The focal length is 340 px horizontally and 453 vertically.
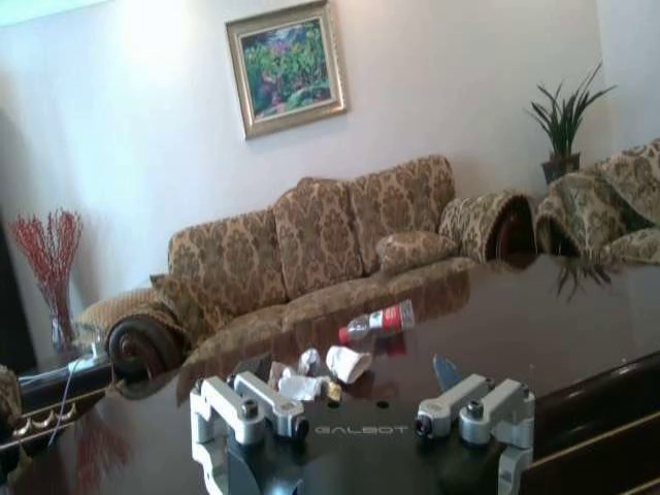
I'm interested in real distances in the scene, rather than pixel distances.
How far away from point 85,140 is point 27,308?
103.2 cm

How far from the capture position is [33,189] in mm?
2476

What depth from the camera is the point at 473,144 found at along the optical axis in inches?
108.35

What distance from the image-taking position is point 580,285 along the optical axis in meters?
0.937

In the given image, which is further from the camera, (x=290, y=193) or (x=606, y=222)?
(x=290, y=193)

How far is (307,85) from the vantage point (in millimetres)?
2630

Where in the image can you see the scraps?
[307, 384]

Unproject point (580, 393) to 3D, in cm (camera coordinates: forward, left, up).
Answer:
(57.6, -42.8, -18.1)

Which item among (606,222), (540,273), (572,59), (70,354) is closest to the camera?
(540,273)

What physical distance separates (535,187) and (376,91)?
144.0 centimetres

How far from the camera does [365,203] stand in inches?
93.89

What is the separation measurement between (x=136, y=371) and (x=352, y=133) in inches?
75.51

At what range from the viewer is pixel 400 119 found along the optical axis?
2.709 meters

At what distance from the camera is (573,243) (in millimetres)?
1612

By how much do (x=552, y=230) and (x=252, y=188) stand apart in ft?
6.558

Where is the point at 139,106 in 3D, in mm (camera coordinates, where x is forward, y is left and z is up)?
(2524, 1457, 837)

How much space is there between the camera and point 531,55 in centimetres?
276.1

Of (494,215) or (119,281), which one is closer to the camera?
(494,215)
